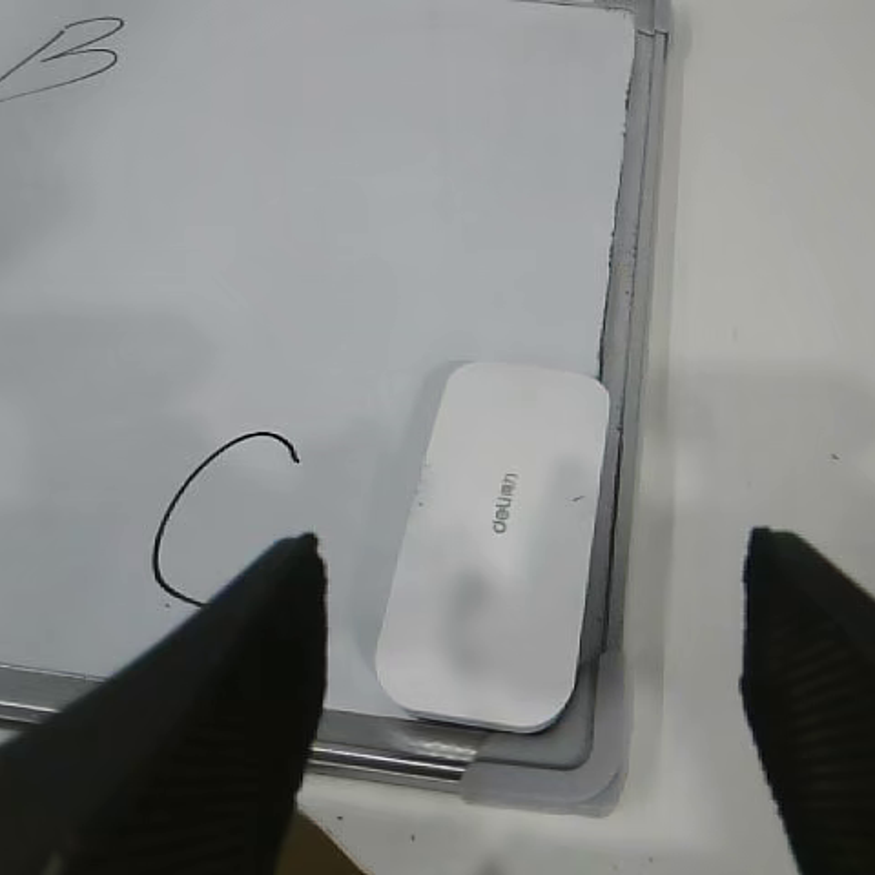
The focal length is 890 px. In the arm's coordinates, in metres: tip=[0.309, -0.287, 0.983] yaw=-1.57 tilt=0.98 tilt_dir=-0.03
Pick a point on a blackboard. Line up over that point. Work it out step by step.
Blackboard: at (319, 274)
Spot straight below the gripper: (499, 797)
Offset right in the picture: about -0.080 m
Offset up in the picture: about 0.219 m
Picture right, in the arm's axes = (cos(yaw), sin(yaw)) = (cos(-1.57), sin(-1.57)) = (0.001, -1.000)
Picture up, in the arm's axes = (-sin(yaw), cos(yaw)) = (1.000, 0.001)
Move = offset right * picture right + offset up * picture up = -0.080 * (0.001, -1.000) + 0.219 * (1.000, 0.001) = (0.219, 0.080) m
Goal = tip + move = (0.309, -0.287) + (0.219, 0.080) = (0.528, -0.207) m
Distance to move = sqrt(0.219^2 + 0.080^2) = 0.233 m
Lined up before the move (within 0.02 m)? 0.233 >= 0.02, so no
